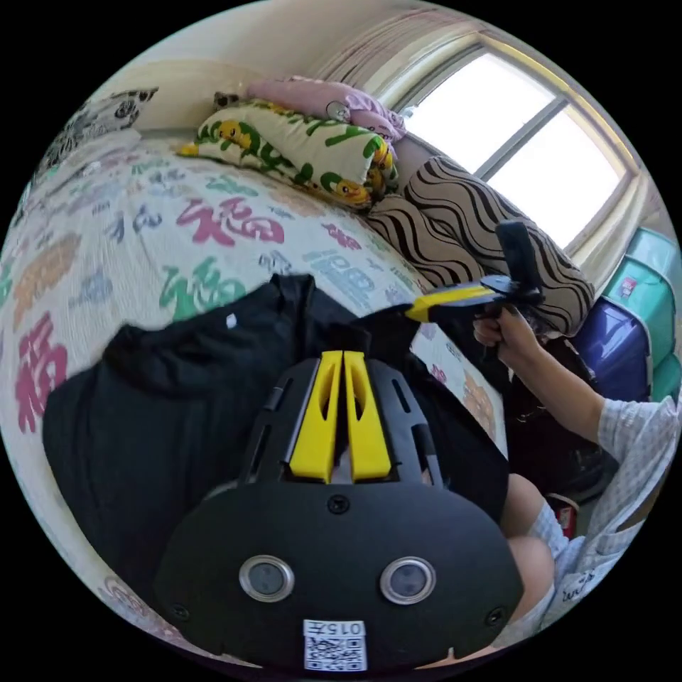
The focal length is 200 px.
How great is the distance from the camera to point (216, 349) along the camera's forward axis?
168 mm

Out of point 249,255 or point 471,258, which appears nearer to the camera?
point 249,255

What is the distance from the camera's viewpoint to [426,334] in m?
0.445

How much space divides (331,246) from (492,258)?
70.3 cm

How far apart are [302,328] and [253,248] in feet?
0.586

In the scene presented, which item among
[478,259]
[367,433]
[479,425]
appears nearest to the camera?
[367,433]

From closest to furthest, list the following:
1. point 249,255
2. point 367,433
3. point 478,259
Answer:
point 367,433 < point 249,255 < point 478,259

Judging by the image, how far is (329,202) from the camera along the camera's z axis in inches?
27.62

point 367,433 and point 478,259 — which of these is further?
point 478,259

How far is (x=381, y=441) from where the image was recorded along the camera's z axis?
70 millimetres

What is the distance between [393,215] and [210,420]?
93.3 centimetres

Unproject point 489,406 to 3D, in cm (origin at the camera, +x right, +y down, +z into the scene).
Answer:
(41.3, 16.2, 46.5)

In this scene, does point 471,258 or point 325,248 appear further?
point 471,258

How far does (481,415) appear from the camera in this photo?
401 millimetres

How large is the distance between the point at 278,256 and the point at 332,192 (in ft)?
1.850

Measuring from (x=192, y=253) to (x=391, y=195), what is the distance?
89.2cm

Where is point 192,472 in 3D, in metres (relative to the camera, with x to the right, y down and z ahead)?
(-0.114, 0.093, 0.107)

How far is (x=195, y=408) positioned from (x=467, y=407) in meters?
0.468

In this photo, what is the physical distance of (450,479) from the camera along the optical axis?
0.243 metres

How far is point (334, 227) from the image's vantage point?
0.535m

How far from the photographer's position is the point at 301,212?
48.0cm

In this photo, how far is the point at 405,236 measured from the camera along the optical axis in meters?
0.753

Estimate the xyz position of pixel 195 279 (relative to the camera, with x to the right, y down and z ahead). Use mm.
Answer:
(-182, -85, 197)
